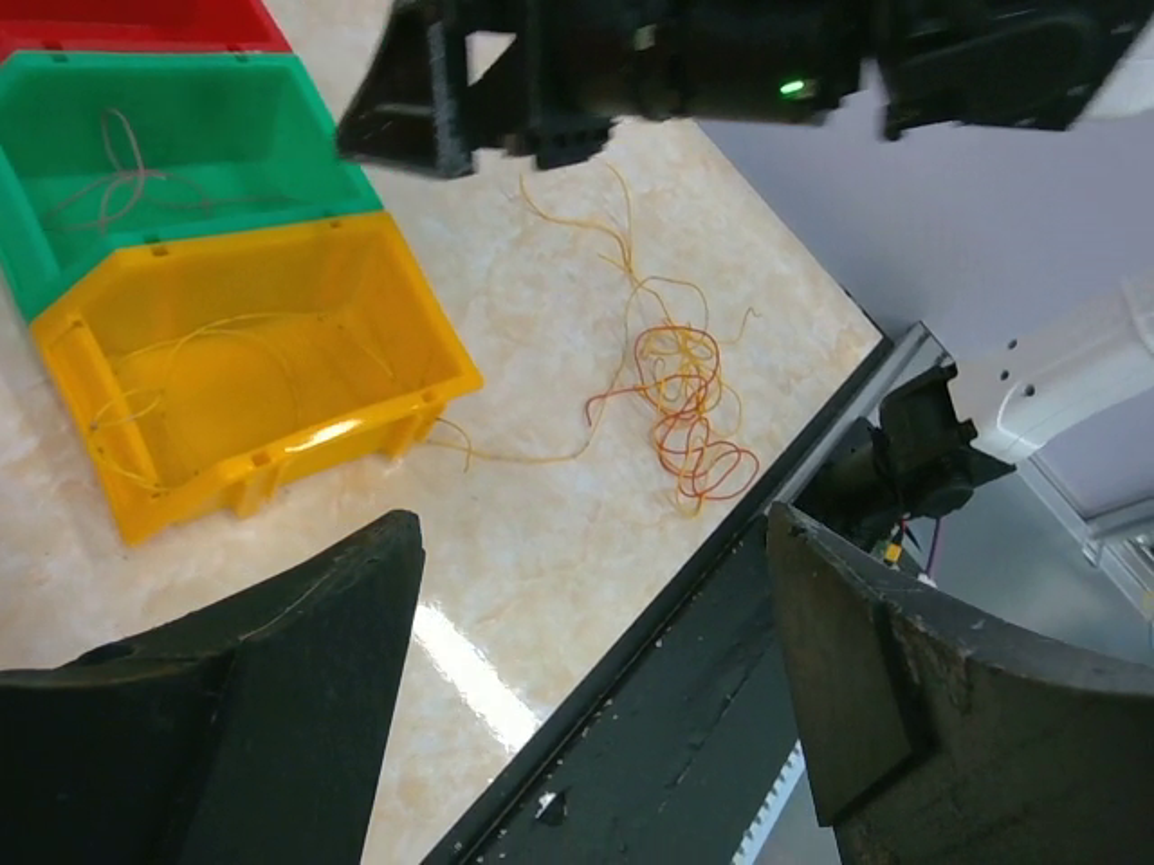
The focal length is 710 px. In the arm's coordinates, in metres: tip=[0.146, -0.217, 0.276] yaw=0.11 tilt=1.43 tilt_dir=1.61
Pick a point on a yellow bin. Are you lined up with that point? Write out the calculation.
Yellow bin: at (226, 368)
Going straight down, the gripper lands at: (351, 714)
Gap right in the picture ≈ -0.102 m
Gap up in the picture ≈ 0.175 m
Picture right, in the arm's axes = (cos(yaw), sin(yaw)) = (cos(0.11), sin(0.11)) = (0.994, 0.110)
Picture up, in the arm's axes = (-sin(yaw), cos(yaw)) = (-0.110, 0.994)
Move = gap right × picture right + gap up × picture up = -0.102 × (0.994, 0.110) + 0.175 × (-0.110, 0.994) = (-0.121, 0.163) m
New position = tip + move = (0.146, -0.217) + (-0.121, 0.163) = (0.025, -0.054) m
Length of the move = √((-0.121)² + 0.163²) = 0.203 m
Lined up (within 0.02 m)? 0.203 ≥ 0.02, so no
